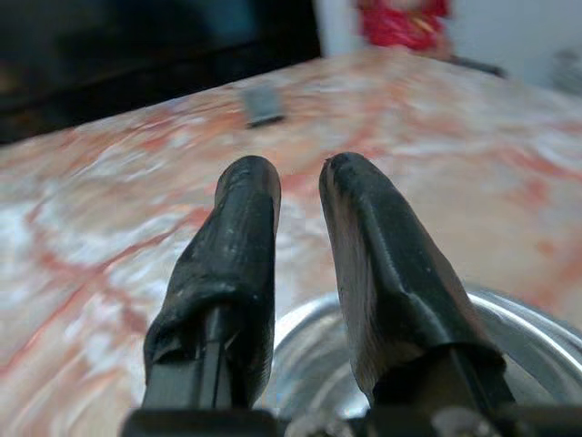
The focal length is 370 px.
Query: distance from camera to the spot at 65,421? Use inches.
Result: 8.7 in
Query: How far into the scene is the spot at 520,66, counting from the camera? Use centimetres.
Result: 87.1 cm
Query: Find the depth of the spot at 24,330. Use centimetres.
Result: 29.3 cm
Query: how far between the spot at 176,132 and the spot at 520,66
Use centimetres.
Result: 80.4 cm
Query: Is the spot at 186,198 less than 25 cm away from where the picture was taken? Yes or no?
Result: no
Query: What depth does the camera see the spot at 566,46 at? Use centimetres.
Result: 83.5 cm
